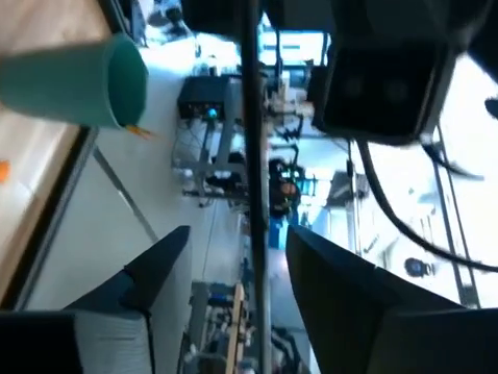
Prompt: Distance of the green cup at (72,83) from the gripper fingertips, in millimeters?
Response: 242 millimeters.

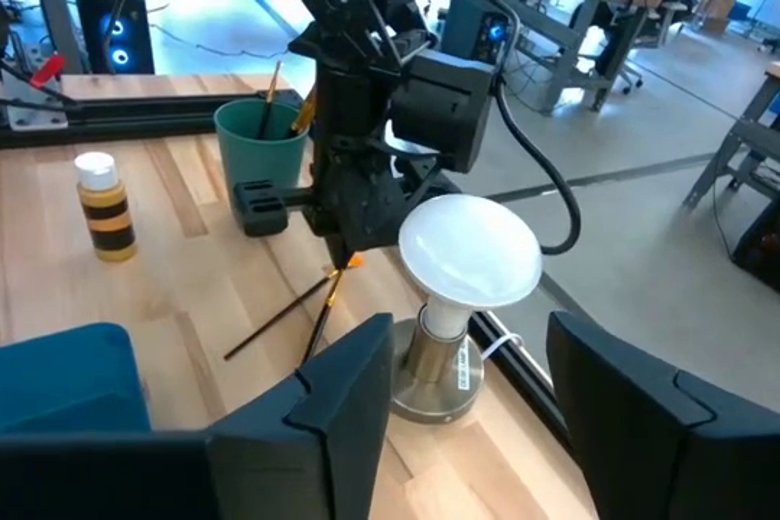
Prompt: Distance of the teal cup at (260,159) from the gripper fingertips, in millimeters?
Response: 387 millimeters.

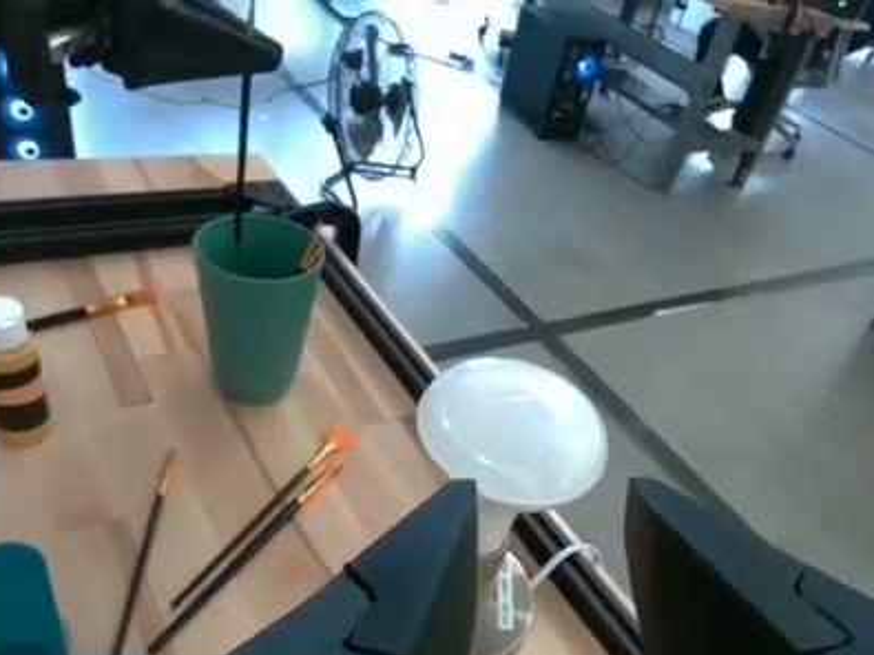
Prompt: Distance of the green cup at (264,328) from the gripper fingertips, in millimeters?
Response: 425 millimeters.

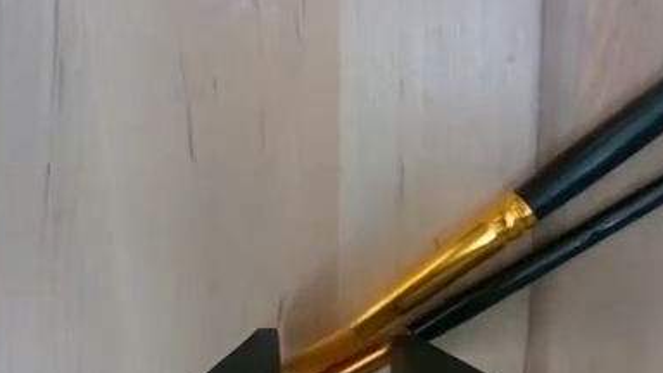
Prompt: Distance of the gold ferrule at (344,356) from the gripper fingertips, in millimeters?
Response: 2 millimeters.

